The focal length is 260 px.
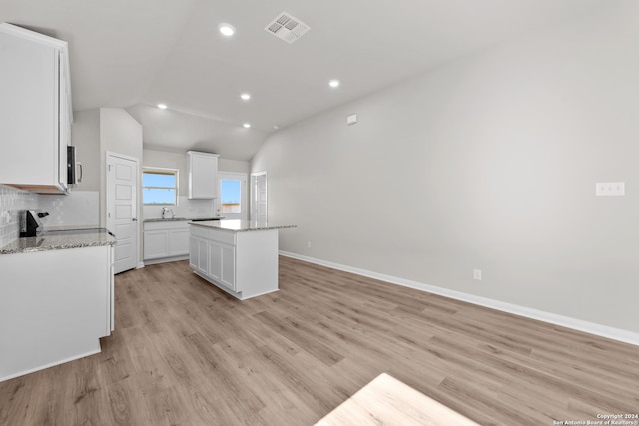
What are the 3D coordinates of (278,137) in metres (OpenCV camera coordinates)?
(-1.05, -1.92, 6.64)

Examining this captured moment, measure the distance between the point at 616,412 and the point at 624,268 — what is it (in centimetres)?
149

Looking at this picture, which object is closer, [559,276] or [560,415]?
[560,415]

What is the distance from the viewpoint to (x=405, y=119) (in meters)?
3.98

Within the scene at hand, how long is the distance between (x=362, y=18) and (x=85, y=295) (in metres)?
3.62

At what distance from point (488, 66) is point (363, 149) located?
2.01 meters

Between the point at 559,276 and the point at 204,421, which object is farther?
the point at 559,276

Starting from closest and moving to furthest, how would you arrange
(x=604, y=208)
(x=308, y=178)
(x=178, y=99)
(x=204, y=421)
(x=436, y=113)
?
(x=204, y=421)
(x=604, y=208)
(x=436, y=113)
(x=178, y=99)
(x=308, y=178)

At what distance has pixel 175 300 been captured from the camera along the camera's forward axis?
3.41 metres

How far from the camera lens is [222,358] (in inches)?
83.6

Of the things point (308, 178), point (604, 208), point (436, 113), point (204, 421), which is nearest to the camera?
point (204, 421)

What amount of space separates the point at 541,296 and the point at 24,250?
15.2 ft

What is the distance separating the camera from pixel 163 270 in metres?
4.95

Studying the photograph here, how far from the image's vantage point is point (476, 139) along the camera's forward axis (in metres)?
3.27

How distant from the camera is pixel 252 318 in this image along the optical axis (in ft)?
9.41

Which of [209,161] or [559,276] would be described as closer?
[559,276]

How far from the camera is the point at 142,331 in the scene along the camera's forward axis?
101 inches

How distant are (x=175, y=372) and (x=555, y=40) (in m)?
4.67

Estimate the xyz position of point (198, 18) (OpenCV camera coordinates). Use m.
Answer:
(-1.26, -2.03, 2.73)

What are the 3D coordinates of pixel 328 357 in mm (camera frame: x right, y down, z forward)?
(77, 1180, 2135)

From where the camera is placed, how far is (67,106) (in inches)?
106

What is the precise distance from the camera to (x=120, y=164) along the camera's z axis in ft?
15.1

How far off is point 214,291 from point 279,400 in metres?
2.46
